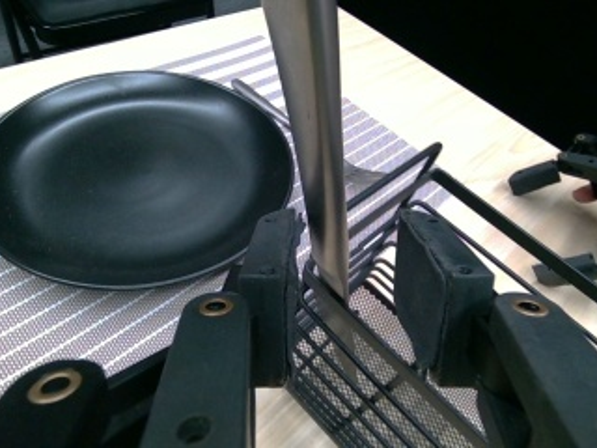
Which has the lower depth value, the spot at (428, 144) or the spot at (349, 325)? The spot at (349, 325)
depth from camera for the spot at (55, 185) 28 cm
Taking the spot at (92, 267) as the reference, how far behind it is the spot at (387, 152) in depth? 13 cm
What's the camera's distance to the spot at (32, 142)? 30 cm
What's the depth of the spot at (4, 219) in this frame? 25 cm
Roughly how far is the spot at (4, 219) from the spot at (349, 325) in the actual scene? 23 cm
